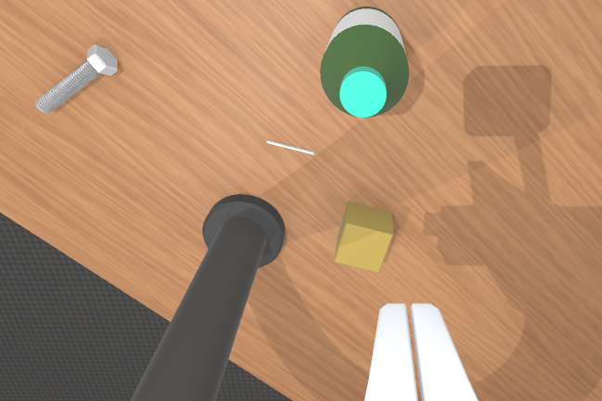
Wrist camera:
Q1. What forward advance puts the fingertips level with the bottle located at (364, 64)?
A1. Something like 25.3 cm.

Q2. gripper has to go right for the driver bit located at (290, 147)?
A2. No

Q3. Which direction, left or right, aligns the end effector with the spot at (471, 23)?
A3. I'd say right.

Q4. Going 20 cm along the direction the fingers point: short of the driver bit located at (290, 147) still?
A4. Yes

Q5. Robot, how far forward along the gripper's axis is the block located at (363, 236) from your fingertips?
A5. Approximately 34.9 cm.

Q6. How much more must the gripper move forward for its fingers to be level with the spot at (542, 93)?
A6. Close to 39.5 cm.

